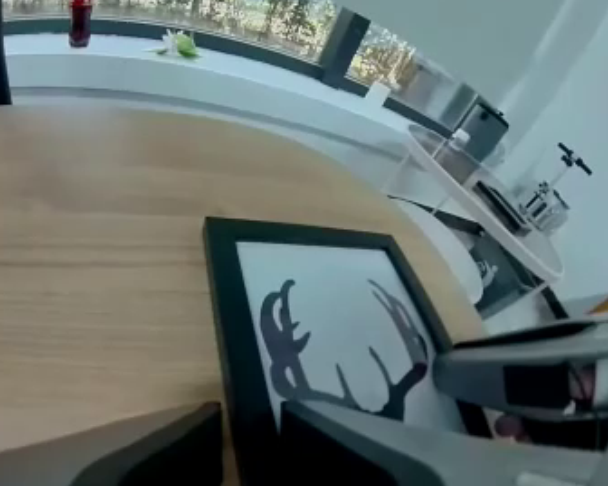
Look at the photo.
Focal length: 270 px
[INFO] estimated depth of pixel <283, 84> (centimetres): 77
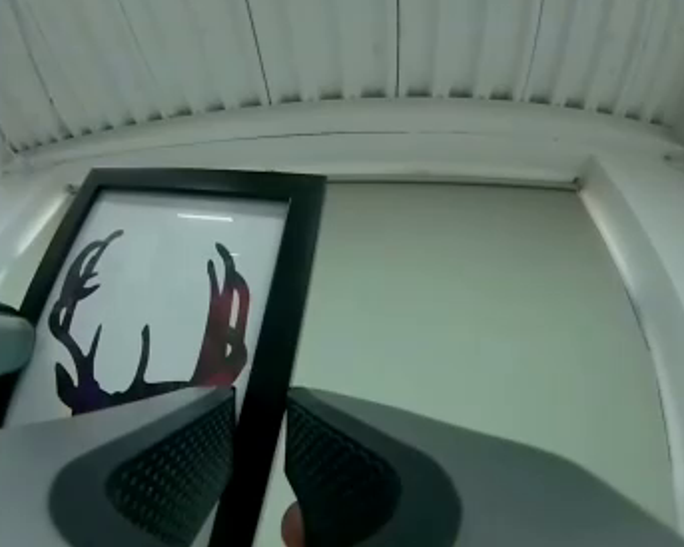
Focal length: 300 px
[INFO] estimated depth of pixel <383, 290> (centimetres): 139
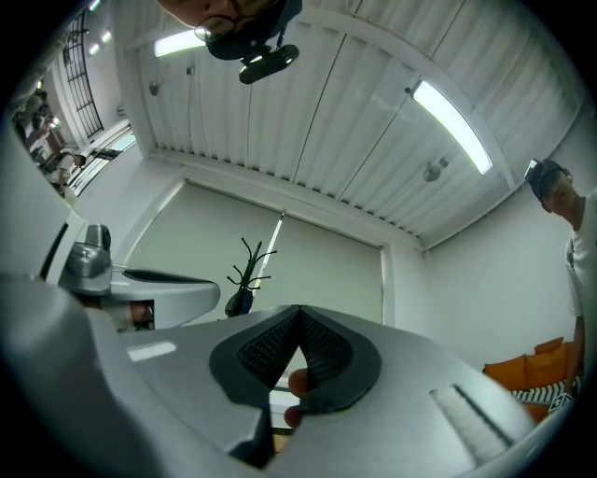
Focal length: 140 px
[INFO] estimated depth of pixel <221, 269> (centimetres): 146
